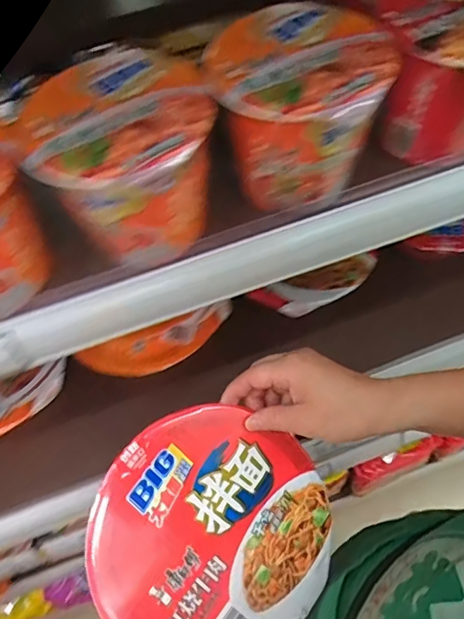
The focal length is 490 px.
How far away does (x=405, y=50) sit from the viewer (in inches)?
11.62

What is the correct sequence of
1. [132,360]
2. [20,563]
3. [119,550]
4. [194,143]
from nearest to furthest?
[194,143]
[119,550]
[132,360]
[20,563]

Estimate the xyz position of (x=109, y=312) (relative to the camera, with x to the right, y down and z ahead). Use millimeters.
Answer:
(-87, 2, 351)

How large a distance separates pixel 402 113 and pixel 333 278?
24.8cm

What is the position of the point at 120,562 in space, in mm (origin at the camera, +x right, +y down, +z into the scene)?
(-80, 183, 354)

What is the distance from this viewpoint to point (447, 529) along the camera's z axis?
12.61 inches

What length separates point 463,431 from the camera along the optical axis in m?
0.35

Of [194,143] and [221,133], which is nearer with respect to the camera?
[194,143]

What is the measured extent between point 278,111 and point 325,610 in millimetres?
353

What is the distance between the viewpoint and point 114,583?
34.9 cm

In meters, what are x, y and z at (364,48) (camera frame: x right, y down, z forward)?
(0.079, -0.155, 0.293)

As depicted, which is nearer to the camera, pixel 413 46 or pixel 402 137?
pixel 413 46

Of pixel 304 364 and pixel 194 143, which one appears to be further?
pixel 304 364

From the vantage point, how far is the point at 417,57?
0.29m

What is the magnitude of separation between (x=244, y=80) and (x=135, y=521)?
31.2 centimetres

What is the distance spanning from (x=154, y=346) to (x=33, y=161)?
0.954 ft

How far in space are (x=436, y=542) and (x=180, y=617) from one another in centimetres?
19.0

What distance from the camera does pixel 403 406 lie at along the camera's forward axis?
1.148 ft

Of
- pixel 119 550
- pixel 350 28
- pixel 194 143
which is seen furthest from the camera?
pixel 119 550

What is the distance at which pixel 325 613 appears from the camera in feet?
1.21

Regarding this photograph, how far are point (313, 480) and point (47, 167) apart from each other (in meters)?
0.31

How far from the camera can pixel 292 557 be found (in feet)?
1.28

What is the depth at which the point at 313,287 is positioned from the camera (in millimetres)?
560
